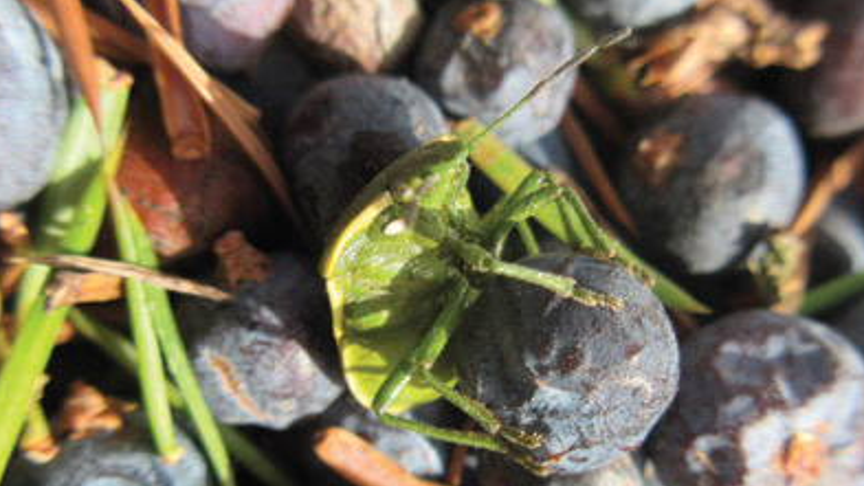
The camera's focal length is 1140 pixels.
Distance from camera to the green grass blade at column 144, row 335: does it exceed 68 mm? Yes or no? no
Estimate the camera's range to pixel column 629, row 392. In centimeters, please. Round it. Looks like 4 cm.
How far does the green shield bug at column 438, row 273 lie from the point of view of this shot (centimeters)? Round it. Somewhere near 4 cm.
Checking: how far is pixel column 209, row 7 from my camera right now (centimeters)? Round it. Estimated at 4 cm.
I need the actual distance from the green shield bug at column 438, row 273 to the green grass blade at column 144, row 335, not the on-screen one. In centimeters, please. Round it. About 1 cm.
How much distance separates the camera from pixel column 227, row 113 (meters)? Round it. Around 0.04 m.
